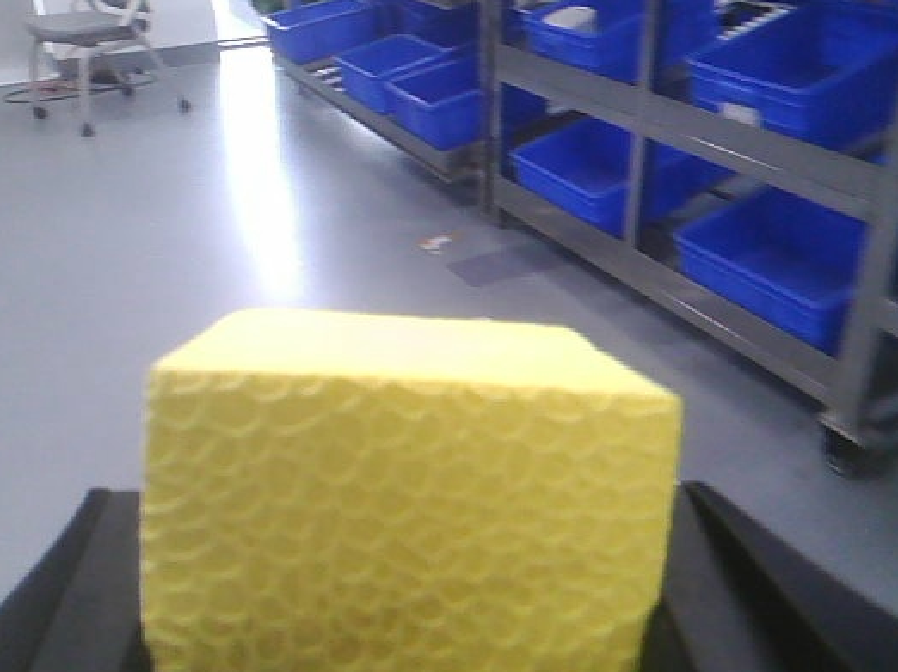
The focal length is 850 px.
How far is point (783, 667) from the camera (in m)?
0.08
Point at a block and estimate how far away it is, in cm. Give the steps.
Pixel: (405, 531)
Edges: (141, 531), (668, 531)
Span in the image = 668 - 141 = 527 px
Actual span: about 5.3 cm
Distance from the camera = focal length * actual span / span in the image = 850 * 5.3 / 527 = 8.5 cm
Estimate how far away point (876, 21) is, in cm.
180.7
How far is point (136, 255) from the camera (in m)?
2.70
